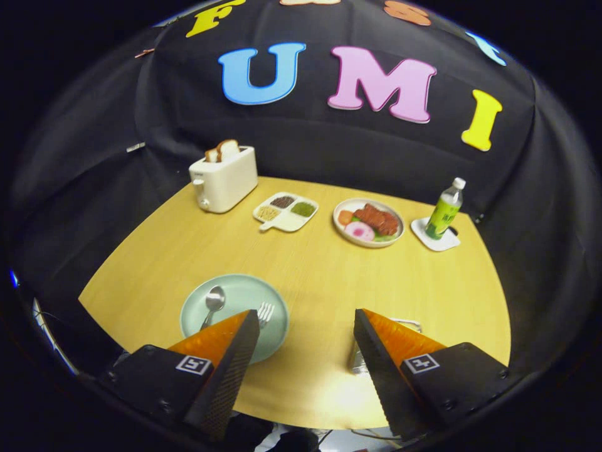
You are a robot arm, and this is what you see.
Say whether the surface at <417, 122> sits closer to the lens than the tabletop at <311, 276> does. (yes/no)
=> no
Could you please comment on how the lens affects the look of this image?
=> The image has a wide, fisheye-like distortion with dark, curved edges.
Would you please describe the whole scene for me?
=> A light wooden table stands in front of a dark cloth backdrop decorated with large colourful letters. On it are a toaster with bread, a sectioned dish, a plate of food, a bottle with a green label, and a green plate holding a spoon and fork. Two dark gripper fingers with orange parts reach in from the bottom of the view.
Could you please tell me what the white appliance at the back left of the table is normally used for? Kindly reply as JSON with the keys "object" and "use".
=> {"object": "toaster", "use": "toasting slices of bread"}
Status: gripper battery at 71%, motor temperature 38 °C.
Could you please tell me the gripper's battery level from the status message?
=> It is 71%.
